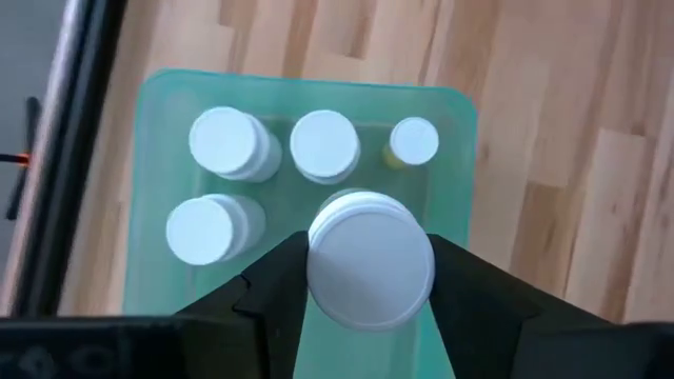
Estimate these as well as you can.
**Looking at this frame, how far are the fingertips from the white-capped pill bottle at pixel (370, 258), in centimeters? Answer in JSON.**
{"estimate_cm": 1.6}

